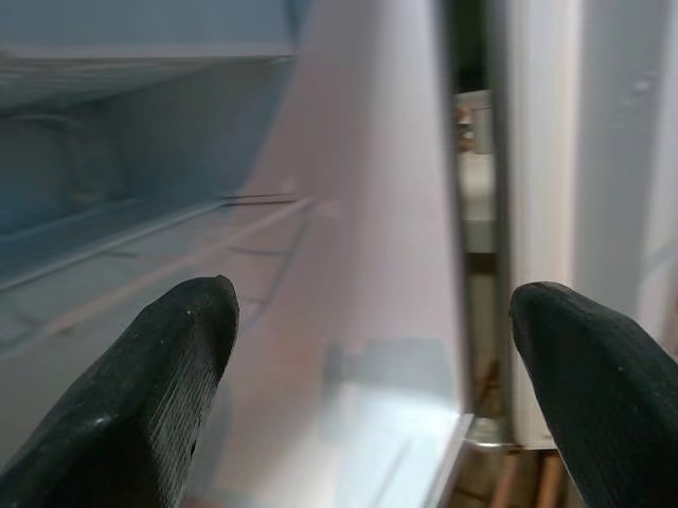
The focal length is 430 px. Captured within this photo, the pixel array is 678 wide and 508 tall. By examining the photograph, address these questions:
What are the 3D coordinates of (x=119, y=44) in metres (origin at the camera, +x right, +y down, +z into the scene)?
(-0.106, -0.098, 0.203)

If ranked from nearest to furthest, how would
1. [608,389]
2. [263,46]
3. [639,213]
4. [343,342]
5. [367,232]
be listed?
[608,389] → [639,213] → [263,46] → [367,232] → [343,342]

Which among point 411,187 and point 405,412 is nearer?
point 411,187

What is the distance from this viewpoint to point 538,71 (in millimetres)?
235

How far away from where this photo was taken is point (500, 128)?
0.258 metres

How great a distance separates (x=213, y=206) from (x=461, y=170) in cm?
21.7

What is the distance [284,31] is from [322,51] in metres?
0.029

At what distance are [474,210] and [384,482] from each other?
0.199 meters

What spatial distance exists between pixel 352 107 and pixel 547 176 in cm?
13.4

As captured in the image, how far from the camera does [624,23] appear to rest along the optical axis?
0.209 metres

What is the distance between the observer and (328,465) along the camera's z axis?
32.1 cm

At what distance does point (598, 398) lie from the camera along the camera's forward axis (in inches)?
2.69

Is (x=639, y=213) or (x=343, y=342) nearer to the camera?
(x=639, y=213)

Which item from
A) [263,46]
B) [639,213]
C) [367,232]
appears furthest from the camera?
[367,232]

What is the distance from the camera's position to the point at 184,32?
231 millimetres

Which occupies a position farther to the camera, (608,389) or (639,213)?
(639,213)

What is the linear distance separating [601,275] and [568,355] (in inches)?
8.42

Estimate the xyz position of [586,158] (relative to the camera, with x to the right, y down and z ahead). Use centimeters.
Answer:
(13.7, -5.3, 24.2)

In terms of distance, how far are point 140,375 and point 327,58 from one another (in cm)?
27.7

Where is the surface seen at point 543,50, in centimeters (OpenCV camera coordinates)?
(10.8, -10.9, 23.1)

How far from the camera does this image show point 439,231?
29.8 centimetres

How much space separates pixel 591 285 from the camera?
0.266 meters

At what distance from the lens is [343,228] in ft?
1.112
